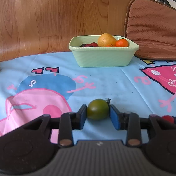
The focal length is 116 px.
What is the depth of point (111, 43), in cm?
32.7
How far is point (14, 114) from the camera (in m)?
0.14
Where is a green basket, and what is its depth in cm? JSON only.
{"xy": [101, 58], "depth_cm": 25.6}
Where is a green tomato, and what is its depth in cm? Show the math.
Pixel: (98, 109)
Endpoints: (98, 120), (98, 98)
Apparent size = 120 − 98 = 22 px
Real size ≈ 2.8 cm
Depth = focal length × real size / apparent size = 116 × 2.8 / 22 = 14.8 cm
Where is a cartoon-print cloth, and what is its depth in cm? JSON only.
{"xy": [128, 82], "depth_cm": 22.5}
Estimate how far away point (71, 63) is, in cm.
29.4
